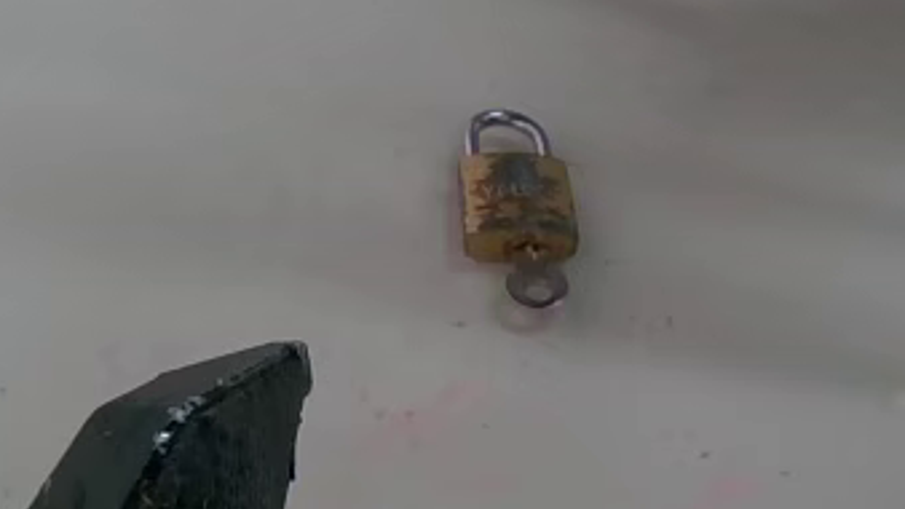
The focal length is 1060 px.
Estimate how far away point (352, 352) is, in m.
0.178
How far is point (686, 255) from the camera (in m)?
0.207
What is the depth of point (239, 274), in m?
0.186
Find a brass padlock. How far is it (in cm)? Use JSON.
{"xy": [520, 212], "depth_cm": 20.2}
